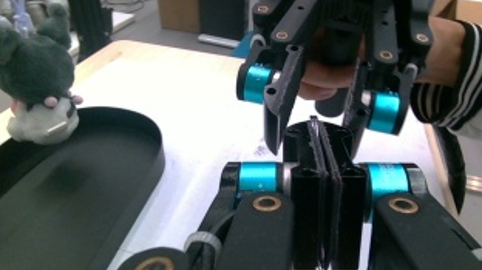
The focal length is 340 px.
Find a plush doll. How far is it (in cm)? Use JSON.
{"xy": [31, 64], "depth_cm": 29.2}
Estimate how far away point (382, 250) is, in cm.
6.7
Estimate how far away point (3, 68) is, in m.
0.284
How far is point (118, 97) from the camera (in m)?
0.469
